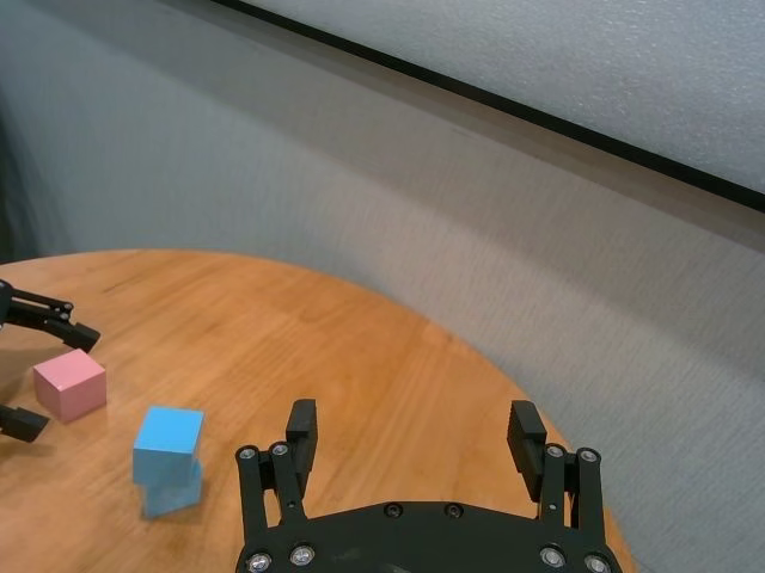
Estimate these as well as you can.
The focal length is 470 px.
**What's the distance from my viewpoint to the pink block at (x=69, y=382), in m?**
approximately 0.299 metres

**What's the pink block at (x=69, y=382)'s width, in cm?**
approximately 4.6 centimetres

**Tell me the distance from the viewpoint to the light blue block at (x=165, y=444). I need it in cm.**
approximately 24.8 centimetres

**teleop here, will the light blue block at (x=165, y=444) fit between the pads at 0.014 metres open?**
no

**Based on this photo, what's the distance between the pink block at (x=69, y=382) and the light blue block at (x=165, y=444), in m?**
approximately 0.102 metres

